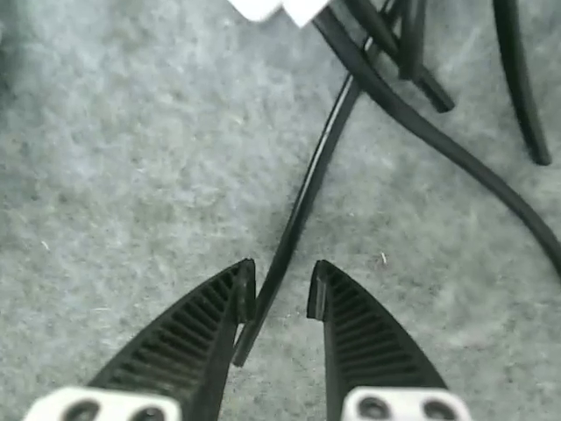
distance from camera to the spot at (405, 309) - 14 centimeters
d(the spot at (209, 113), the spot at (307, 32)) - 4 centimeters
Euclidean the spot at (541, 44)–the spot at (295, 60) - 7 centimeters
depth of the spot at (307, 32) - 11 centimeters
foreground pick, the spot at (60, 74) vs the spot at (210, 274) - The spot at (60, 74)
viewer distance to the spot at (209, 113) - 12 centimeters
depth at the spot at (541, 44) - 11 centimeters
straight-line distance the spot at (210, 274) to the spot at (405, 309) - 7 centimeters
